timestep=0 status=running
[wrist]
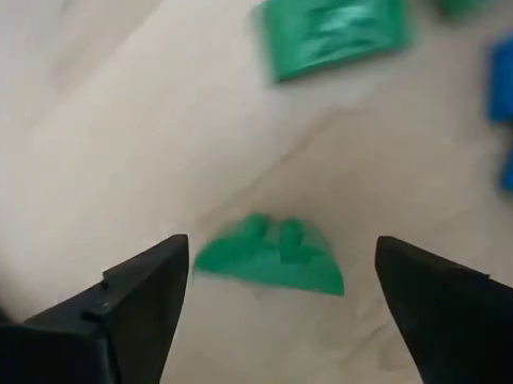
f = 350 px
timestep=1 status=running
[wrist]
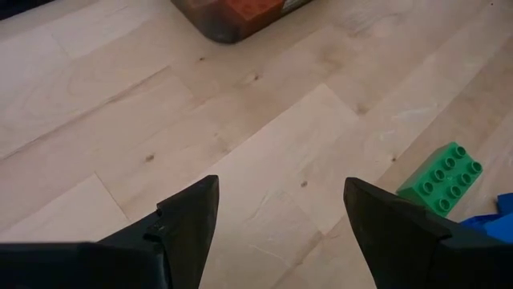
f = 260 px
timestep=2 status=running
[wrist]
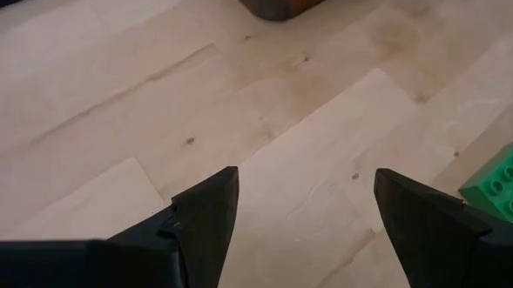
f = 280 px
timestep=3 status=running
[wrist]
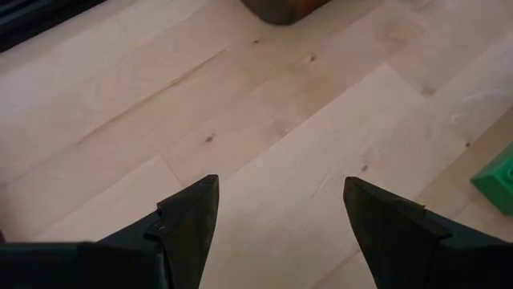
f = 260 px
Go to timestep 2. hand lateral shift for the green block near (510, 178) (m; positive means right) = 0.149
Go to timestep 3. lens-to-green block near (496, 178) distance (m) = 0.175
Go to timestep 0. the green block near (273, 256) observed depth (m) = 0.149
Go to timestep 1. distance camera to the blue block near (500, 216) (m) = 0.191
